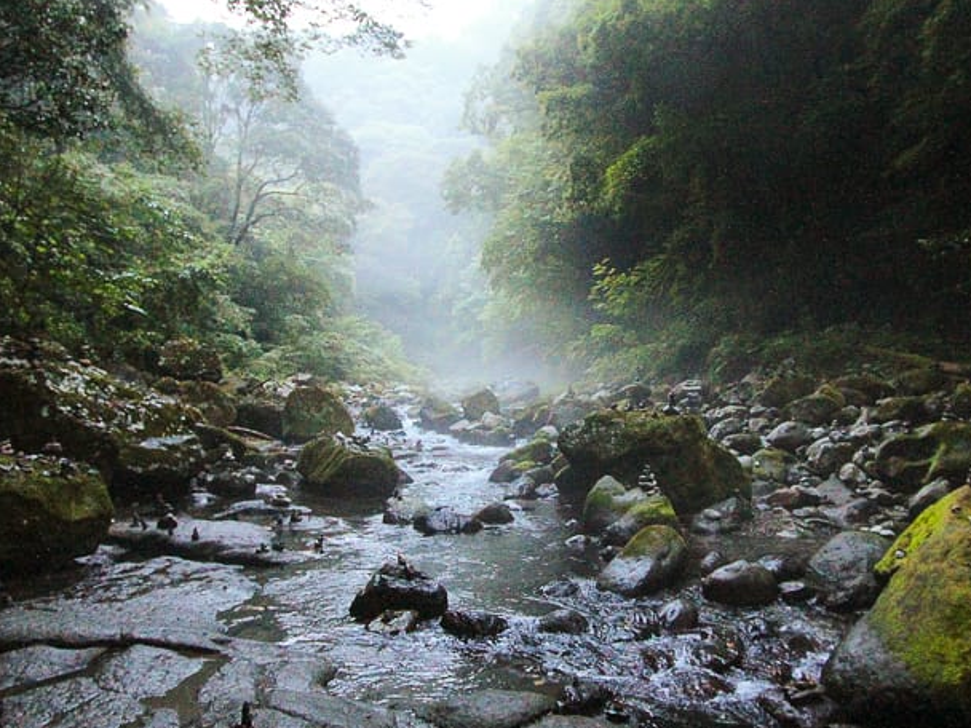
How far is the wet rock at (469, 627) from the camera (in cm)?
334.4
